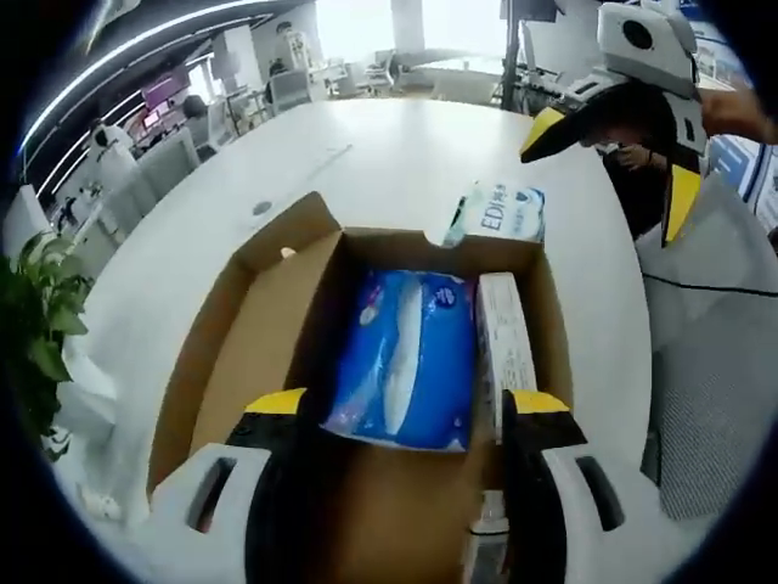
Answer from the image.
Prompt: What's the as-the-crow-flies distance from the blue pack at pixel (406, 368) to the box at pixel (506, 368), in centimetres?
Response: 6.2 cm

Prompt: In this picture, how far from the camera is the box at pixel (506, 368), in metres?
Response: 0.142 m

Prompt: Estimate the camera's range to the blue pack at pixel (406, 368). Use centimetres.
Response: 15.1 cm

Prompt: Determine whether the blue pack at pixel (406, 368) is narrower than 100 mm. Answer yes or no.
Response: yes

